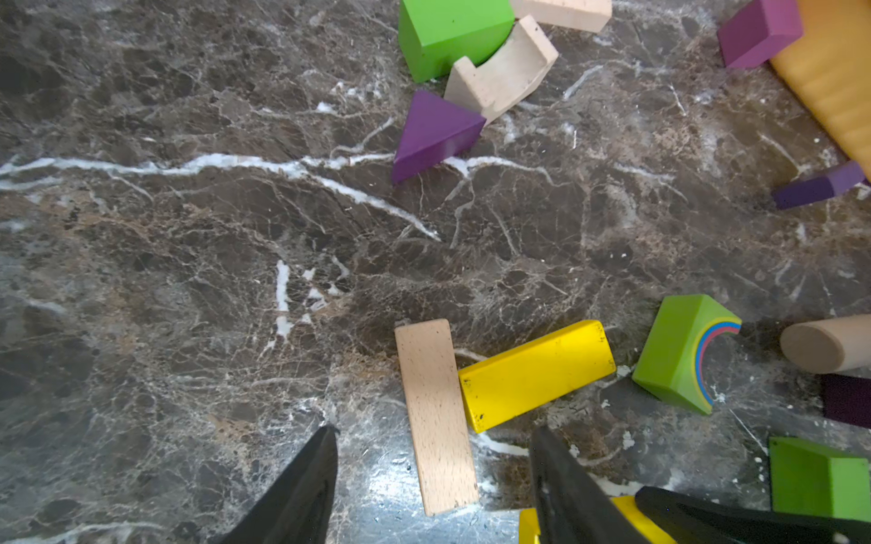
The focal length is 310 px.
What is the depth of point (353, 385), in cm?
16.8
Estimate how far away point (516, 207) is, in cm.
19.5
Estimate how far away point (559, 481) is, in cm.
7.5
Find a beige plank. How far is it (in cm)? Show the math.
Pixel: (428, 363)
Edge pixels: (410, 421), (463, 412)
Apparent size = sqrt((463 - 410)**2 + (421 - 412)**2) = 54 px
Physical size ~ 2.8 cm
Depth = focal length * physical size / apparent size = 310 * 2.8 / 54 = 16.1 cm
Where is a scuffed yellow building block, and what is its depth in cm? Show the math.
Pixel: (540, 371)
Edge pixels: (464, 404), (607, 343)
Apparent size = sqrt((607 - 464)**2 + (404 - 343)**2) = 155 px
Physical size ~ 9.0 cm
Depth = focal length * physical size / apparent size = 310 * 9.0 / 155 = 18.0 cm
